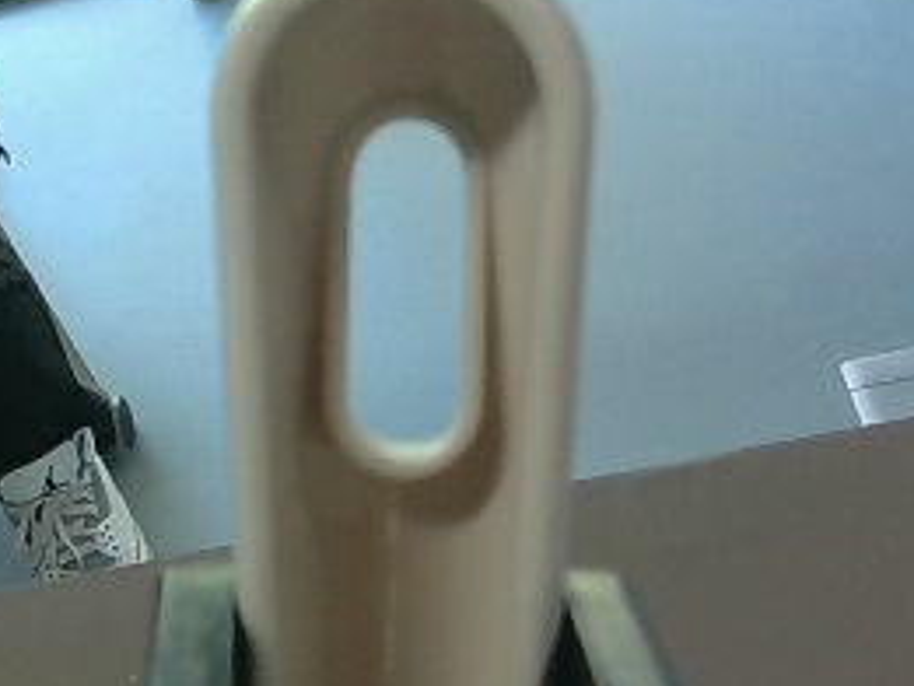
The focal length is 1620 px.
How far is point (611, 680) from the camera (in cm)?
13.1
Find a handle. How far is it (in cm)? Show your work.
Location: (400, 565)
Opposite edges: (243, 533), (562, 533)
Apparent span = 562 − 243 = 319 px
Real span ≈ 2.8 cm
Depth = focal length × real span ÷ apparent span = 1620 × 2.8 ÷ 319 = 14.2 cm
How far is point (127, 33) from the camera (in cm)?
214.2
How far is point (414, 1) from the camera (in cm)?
13.0
